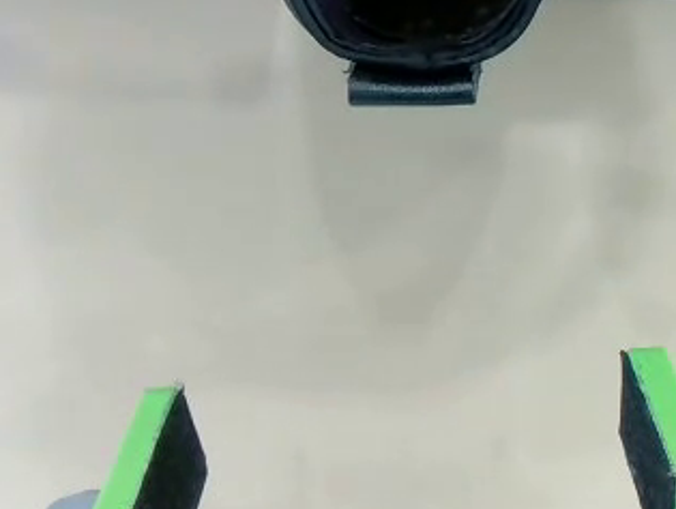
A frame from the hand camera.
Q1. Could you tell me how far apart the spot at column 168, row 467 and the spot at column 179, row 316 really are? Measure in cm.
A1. They're about 23.7 centimetres apart.

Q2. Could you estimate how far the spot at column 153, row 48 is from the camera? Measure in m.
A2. Approximately 0.298 metres.

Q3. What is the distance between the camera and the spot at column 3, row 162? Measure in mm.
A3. Roughly 332 millimetres.

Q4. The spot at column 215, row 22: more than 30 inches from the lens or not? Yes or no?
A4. no

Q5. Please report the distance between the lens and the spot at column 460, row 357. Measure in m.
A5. Somewhere near 0.347 metres.

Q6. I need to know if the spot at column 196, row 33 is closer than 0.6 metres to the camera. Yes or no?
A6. yes

